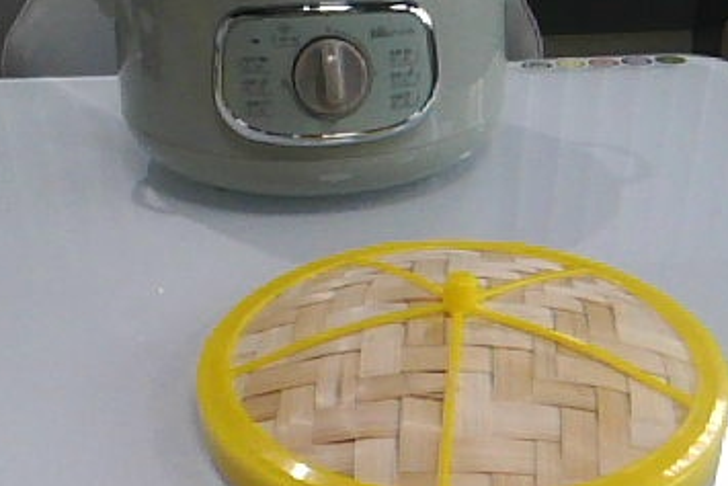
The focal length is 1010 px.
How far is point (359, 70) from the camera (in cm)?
53.9
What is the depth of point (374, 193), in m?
0.626
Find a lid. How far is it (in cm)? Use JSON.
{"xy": [513, 398], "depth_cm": 37.5}
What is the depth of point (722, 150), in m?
0.679
